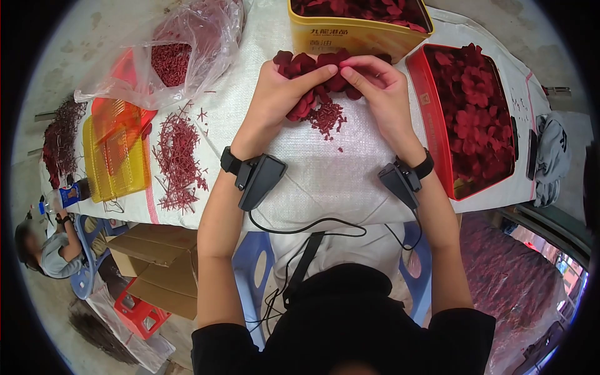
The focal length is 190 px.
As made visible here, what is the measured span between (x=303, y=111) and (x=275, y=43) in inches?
6.03

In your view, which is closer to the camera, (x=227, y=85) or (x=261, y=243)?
(x=227, y=85)

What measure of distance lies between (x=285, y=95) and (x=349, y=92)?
4.85 inches

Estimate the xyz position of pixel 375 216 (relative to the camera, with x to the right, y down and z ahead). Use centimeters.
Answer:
(11.9, 4.5, 30.8)

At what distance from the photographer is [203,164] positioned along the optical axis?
0.290 metres

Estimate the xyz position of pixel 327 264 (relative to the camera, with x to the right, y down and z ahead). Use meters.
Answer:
(0.050, 0.173, 0.425)

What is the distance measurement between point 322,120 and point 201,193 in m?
0.235

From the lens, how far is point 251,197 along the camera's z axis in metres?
0.215

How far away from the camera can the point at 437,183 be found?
0.783 feet

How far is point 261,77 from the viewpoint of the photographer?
195 millimetres

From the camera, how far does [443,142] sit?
0.756ft

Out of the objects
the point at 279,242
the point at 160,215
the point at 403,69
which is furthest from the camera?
the point at 279,242

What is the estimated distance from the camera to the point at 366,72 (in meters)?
0.220

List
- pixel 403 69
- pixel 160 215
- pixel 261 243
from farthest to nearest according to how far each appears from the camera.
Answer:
pixel 261 243 → pixel 160 215 → pixel 403 69

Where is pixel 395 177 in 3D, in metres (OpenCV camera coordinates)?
(0.115, -0.016, 0.229)

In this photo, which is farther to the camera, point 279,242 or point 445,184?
point 279,242

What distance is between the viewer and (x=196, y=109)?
0.885 ft

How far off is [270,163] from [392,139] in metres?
0.158

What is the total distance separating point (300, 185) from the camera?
300 mm

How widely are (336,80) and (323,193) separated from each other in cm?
17.0

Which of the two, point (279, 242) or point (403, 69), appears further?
point (279, 242)

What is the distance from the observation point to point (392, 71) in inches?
7.32

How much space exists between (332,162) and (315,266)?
256mm
